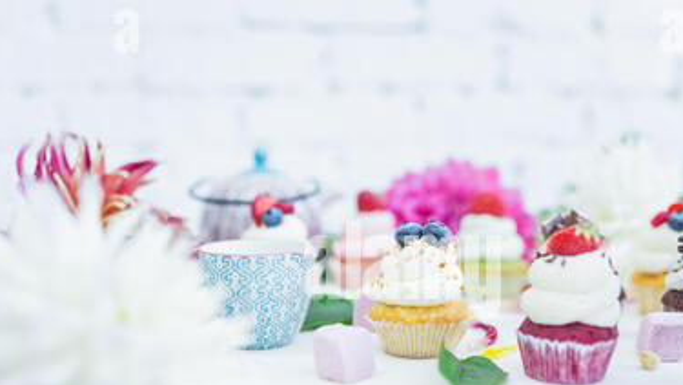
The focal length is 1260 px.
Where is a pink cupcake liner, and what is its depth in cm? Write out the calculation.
Location: (565, 360)
Opposite edges: (521, 354), (609, 364)
Apparent size = √((609 − 521)² + (364 − 354)²) = 89 px
Real size ≈ 5.6 cm
Distance from the camera = focal length × real size / apparent size = 1260 × 5.6 / 89 = 79.3 cm
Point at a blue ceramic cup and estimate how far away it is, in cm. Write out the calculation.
Location: (261, 287)
Opposite edges: (217, 241), (299, 329)
Apparent size = √((299 − 217)² + (329 − 241)²) = 120 px
Real size ≈ 8.5 cm
Distance from the camera = focal length × real size / apparent size = 1260 × 8.5 / 120 = 89.2 cm
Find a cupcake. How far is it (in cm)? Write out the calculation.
Location: (570, 309)
Opposite edges: (561, 384), (580, 225)
Apparent size = √((580 − 561)² + (384 − 225)²) = 160 px
Real size ≈ 10.2 cm
Distance from the camera = focal length × real size / apparent size = 1260 × 10.2 / 160 = 80.3 cm
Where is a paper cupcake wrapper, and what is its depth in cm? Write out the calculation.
Location: (419, 338)
Opposite edges: (379, 338), (463, 334)
Apparent size = √((463 − 379)² + (338 − 334)²) = 84 px
Real size ≈ 5.9 cm
Distance from the camera = focal length × real size / apparent size = 1260 × 5.9 / 84 = 88.5 cm
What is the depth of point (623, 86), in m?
1.485
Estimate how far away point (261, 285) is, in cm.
88.3
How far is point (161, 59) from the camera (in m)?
1.437
